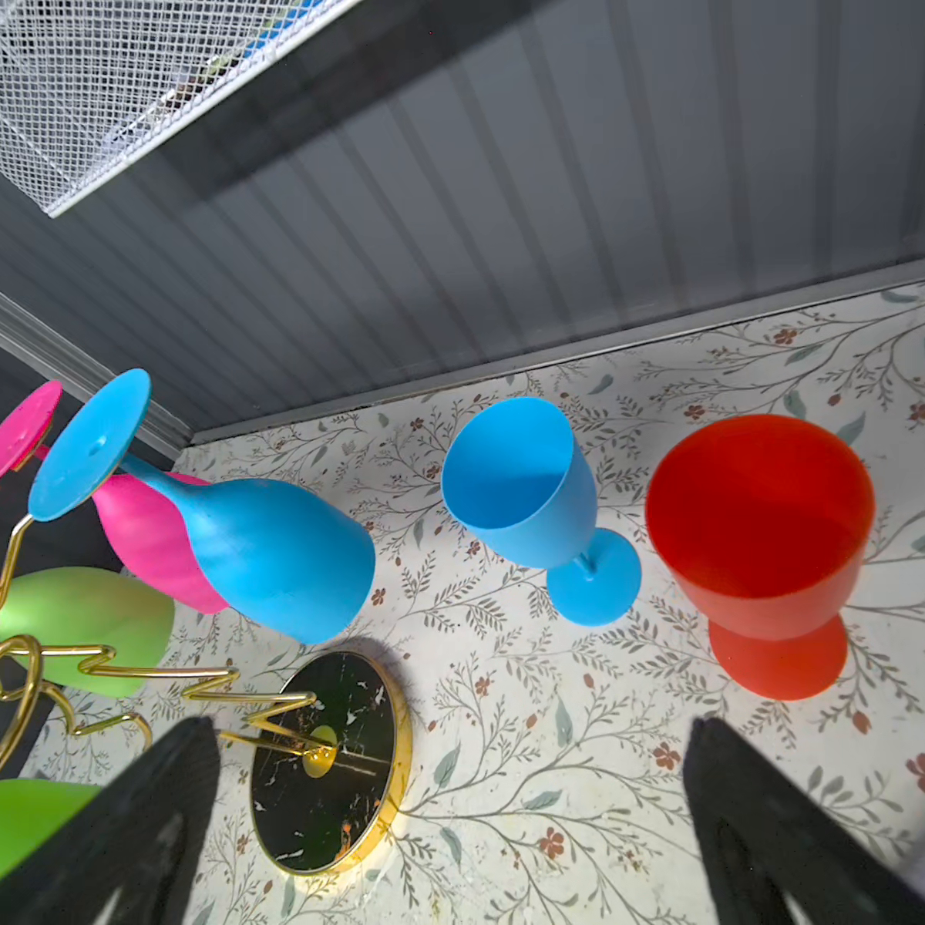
Q1. How much jaw opening does the blue goblet at pixel <517, 476> require? Reply in plain English.
A1. About 2.7in across.

Q2. From the camera, how far is the blue goblet at pixel <517, 476>? Reply in plain English.
A2. 13.9in from the camera.

